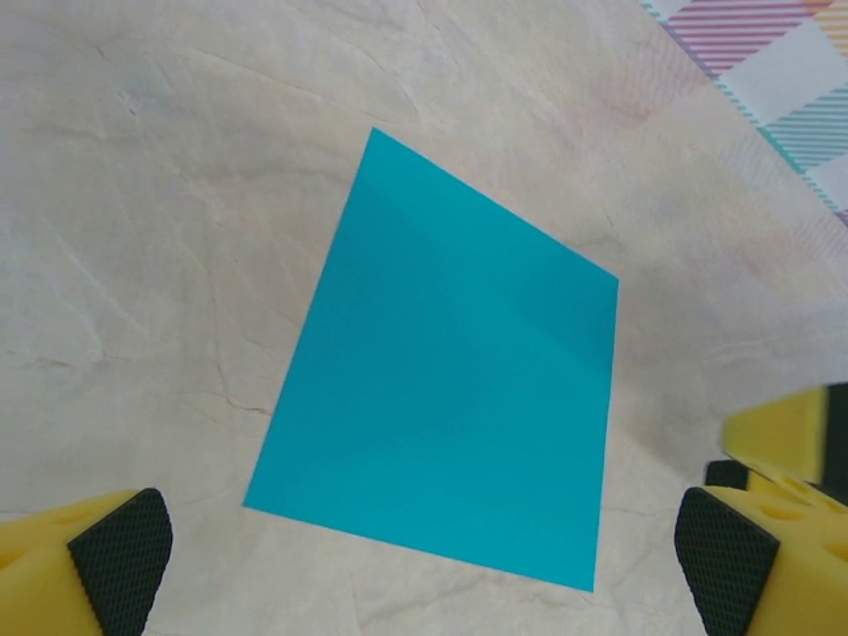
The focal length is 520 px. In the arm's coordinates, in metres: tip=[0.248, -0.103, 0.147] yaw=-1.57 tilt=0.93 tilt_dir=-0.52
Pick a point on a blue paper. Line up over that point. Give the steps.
Blue paper: pixel (440, 420)
Spot straight below the gripper: (229, 502)
Offset right in the picture: about 0.097 m
Offset up in the picture: about 0.037 m
Picture right, in the arm's axes = (cos(yaw), sin(yaw)) = (cos(-1.57), sin(-1.57)) = (0.001, -1.000)
Picture up, in the arm's axes = (-sin(yaw), cos(yaw)) = (1.000, 0.001)
Move = offset right * picture right + offset up * picture up = 0.097 * (0.001, -1.000) + 0.037 * (1.000, 0.001) = (0.037, -0.097) m
New position = tip + move = (0.248, -0.103) + (0.037, -0.097) = (0.285, -0.200) m
Distance to move = sqrt(0.037^2 + (-0.097)^2) = 0.104 m
Lined up already (within 0.02 m)? 0.104 >= 0.02, so no
